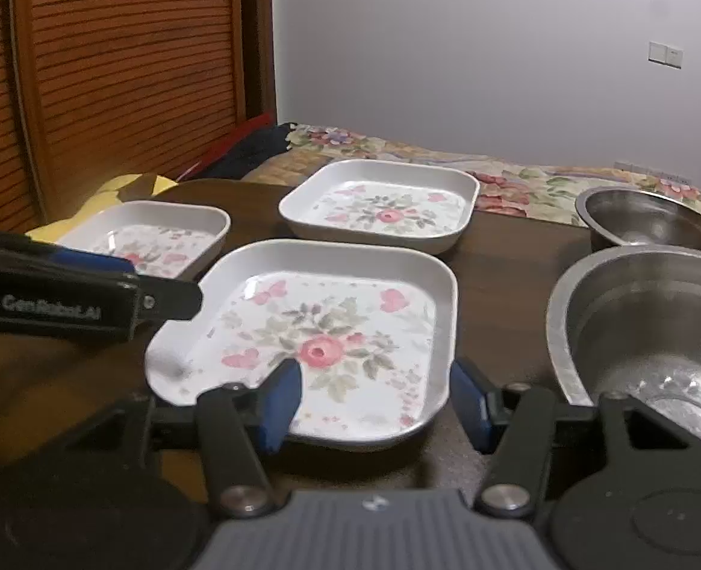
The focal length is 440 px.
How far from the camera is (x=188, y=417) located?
0.282 ft

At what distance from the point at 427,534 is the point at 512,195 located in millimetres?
1134

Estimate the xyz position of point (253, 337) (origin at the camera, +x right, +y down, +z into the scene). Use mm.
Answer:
(-53, 29, 242)

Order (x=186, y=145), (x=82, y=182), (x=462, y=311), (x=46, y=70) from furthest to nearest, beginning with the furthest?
(x=186, y=145)
(x=82, y=182)
(x=46, y=70)
(x=462, y=311)

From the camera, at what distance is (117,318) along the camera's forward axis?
0.457 ft

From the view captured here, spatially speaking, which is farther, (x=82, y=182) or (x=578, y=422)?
(x=82, y=182)

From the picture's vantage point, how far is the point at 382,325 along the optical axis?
24.7 centimetres

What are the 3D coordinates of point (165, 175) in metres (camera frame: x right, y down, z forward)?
(-0.468, -0.271, 1.035)

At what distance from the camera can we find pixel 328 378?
216 millimetres

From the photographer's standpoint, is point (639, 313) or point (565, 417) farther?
point (639, 313)

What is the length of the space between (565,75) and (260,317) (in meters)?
1.97

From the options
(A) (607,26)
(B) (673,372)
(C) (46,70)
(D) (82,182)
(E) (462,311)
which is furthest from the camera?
(A) (607,26)

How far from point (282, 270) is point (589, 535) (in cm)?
26.4

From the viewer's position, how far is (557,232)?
13.23 inches

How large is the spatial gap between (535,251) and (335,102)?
2.09 m

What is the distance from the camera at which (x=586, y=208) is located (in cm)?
28.4

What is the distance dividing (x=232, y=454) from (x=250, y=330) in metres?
0.18

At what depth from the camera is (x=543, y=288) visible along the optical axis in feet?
0.90

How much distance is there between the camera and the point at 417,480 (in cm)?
16.7

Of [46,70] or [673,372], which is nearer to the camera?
[673,372]

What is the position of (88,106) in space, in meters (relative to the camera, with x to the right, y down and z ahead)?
(-0.548, -0.358, 0.753)

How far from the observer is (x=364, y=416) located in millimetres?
195

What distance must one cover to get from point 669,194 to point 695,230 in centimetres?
104.0
